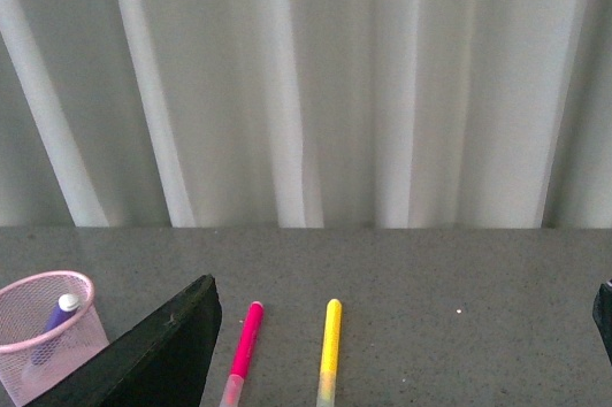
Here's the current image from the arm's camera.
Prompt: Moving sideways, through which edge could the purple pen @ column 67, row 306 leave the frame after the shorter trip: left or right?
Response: left

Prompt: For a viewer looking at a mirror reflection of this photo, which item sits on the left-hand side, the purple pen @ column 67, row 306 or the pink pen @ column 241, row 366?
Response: the pink pen

